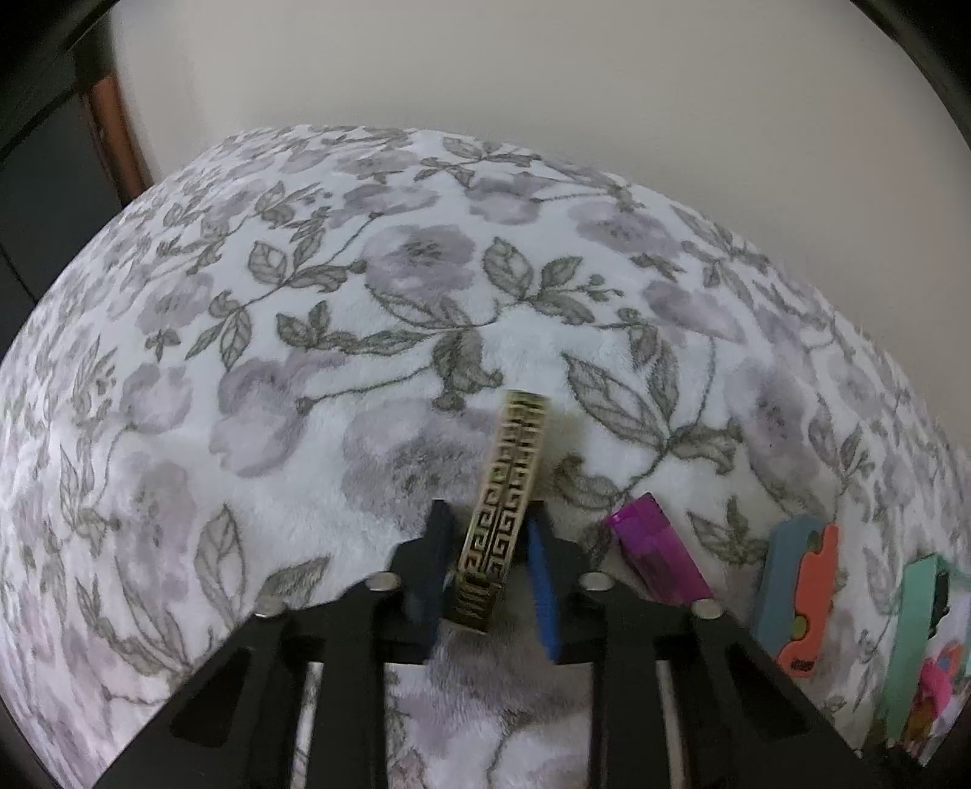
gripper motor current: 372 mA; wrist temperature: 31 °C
**Question:** What's the gold lighter near x=502, y=516's width in cm? Just the number.
**Answer:** 1.5

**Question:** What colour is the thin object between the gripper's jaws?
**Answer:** gold

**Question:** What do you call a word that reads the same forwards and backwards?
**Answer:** a palindrome

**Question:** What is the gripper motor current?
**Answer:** 372 mA

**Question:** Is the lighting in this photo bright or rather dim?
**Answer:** rather dim

**Question:** i need the depth for the gold lighter near x=502, y=516
Report lengths in cm. Just the number.
**Answer:** 10.7

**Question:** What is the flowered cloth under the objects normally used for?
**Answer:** covering a bed or keeping warm

